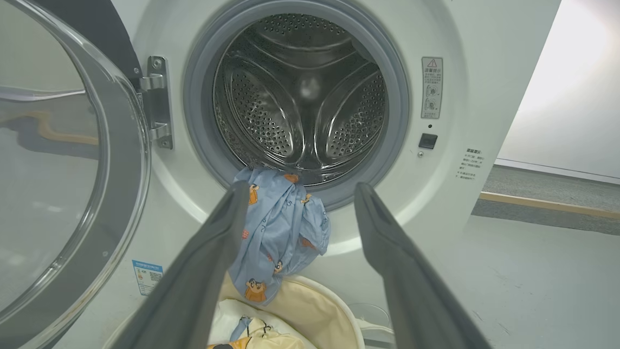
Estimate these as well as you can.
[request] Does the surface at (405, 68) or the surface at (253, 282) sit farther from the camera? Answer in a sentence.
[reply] The surface at (253, 282) is the more distant one.
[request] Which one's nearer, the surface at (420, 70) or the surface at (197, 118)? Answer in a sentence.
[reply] The surface at (420, 70) is nearer the lens.
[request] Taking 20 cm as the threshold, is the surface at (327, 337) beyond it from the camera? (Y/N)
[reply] Y
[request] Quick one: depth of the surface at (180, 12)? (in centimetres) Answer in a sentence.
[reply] It's about 33.0 cm away.
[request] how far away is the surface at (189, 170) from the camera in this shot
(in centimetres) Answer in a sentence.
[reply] It's about 43.8 cm away.
